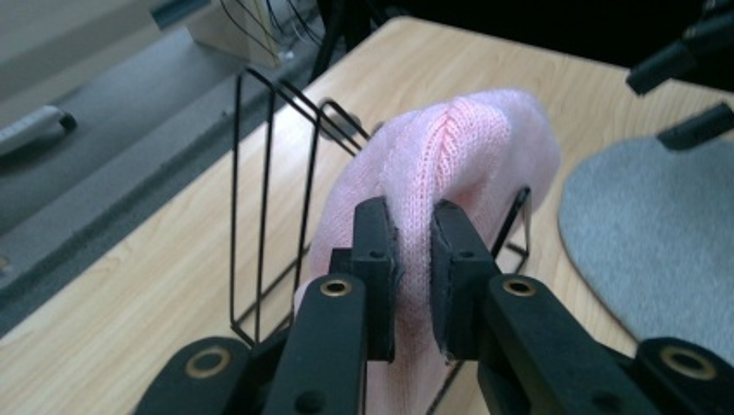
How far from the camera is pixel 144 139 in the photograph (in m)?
1.381

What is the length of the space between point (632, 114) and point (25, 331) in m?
0.610

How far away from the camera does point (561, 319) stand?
61mm

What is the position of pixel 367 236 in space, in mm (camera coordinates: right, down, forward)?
(0, 7, 87)

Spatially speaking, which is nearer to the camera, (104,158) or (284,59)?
(104,158)

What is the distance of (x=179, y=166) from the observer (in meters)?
1.274

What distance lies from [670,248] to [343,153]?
303 mm

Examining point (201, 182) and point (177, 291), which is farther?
point (201, 182)

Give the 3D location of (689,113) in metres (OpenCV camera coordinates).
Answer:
(0.336, -0.099, 0.389)

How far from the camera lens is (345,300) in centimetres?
6.7

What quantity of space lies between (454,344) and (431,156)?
47 millimetres

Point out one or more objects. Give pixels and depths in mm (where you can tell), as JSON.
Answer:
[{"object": "pink knit beanie", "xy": [450, 163], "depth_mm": 101}, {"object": "rack", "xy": [263, 199]}]

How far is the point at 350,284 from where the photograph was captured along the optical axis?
2.81 inches

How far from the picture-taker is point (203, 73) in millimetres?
1613

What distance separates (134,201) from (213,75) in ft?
2.248

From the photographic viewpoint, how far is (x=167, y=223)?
0.369 meters

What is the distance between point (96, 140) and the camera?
4.609 ft

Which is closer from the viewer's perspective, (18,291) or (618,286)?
(618,286)
